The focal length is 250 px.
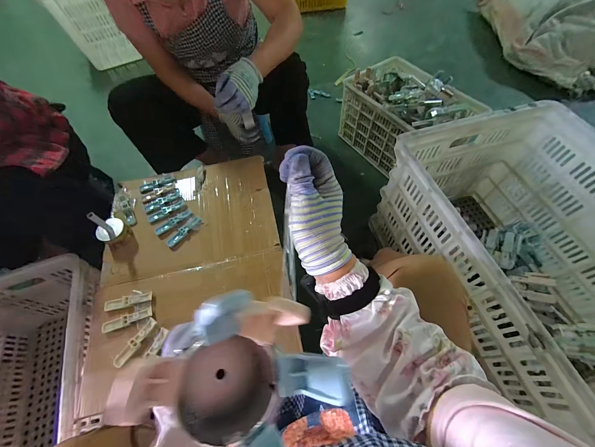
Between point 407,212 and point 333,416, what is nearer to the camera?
point 333,416

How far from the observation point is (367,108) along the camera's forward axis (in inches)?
38.06

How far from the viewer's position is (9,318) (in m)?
0.698

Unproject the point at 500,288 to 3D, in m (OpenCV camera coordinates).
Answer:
(0.358, 0.115, 0.443)

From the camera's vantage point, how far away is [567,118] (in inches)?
24.73

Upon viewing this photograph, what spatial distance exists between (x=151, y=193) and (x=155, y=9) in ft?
1.540

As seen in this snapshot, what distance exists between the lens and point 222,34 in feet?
2.362

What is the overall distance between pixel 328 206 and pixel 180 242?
0.466m

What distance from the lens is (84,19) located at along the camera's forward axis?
138.9 centimetres

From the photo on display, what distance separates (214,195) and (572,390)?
0.778 metres

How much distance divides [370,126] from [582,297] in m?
0.840

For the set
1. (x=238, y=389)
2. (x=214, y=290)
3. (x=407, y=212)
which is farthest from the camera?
(x=407, y=212)

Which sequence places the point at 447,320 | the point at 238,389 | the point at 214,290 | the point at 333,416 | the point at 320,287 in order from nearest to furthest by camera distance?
the point at 238,389, the point at 320,287, the point at 333,416, the point at 447,320, the point at 214,290

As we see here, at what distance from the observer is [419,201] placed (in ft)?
2.059

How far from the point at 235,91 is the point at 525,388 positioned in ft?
2.643

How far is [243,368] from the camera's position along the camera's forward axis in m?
0.189

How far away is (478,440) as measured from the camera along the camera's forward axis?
205mm

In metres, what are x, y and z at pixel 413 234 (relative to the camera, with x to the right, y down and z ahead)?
(0.317, 0.029, 0.688)

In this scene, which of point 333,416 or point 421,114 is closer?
point 333,416

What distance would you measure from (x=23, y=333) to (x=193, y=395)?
3.089ft

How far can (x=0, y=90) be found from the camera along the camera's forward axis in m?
0.618

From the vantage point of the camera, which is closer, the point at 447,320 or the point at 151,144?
the point at 447,320

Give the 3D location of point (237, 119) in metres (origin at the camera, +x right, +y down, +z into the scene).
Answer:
(-0.181, -0.313, 0.762)
